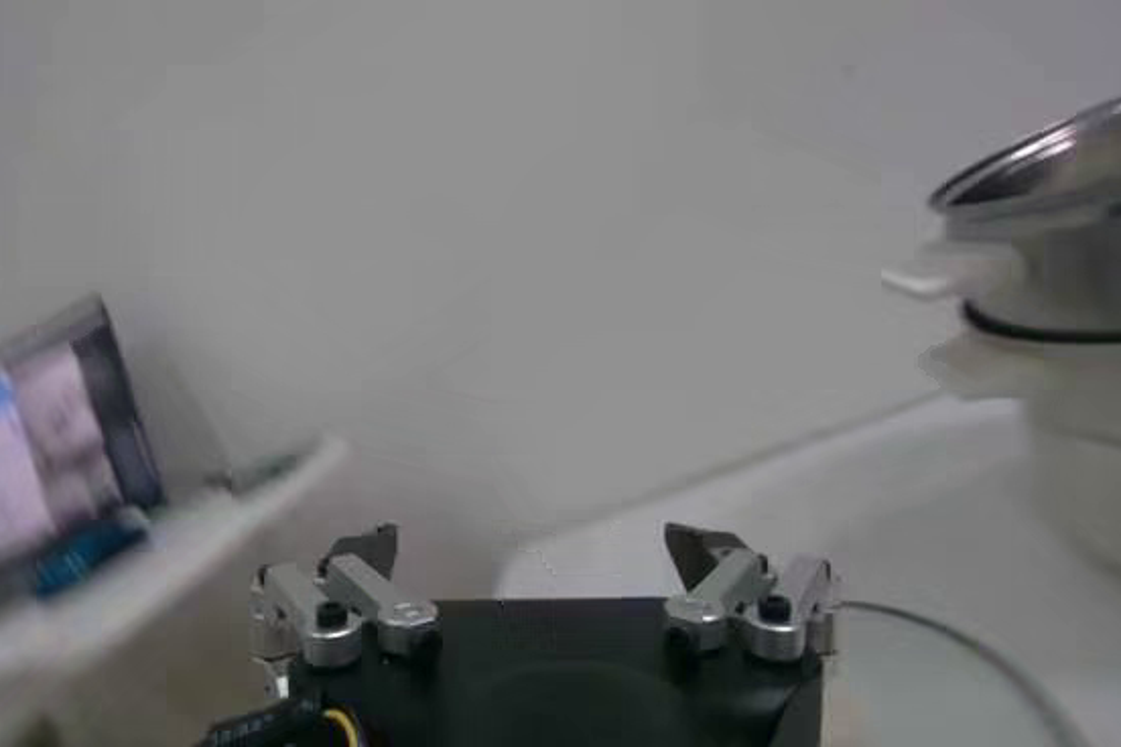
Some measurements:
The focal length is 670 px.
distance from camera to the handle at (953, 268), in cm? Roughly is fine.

About 34 cm

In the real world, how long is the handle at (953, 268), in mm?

About 72 mm

